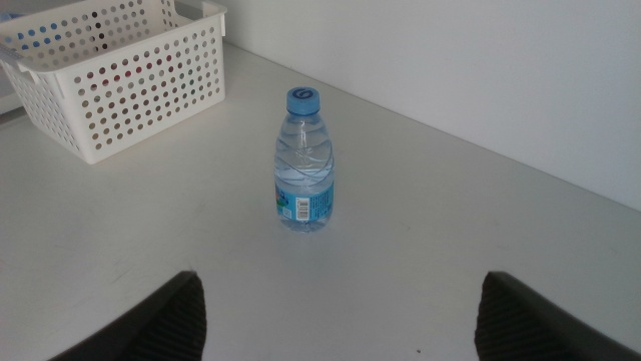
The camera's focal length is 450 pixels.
[request] Suppose a life-size photo of the blue cap near (303,96) is scaled to the real-world size of the bottle near (303,159). Does it get reduced? Return JSON.
[reply] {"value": "no"}
[request] If a camera held a short fixed distance away must tile images to capture a whole object, which of the bottle near (303,159) or the blue cap near (303,96) would need fewer tiles? Return JSON.
[reply] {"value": "the blue cap"}
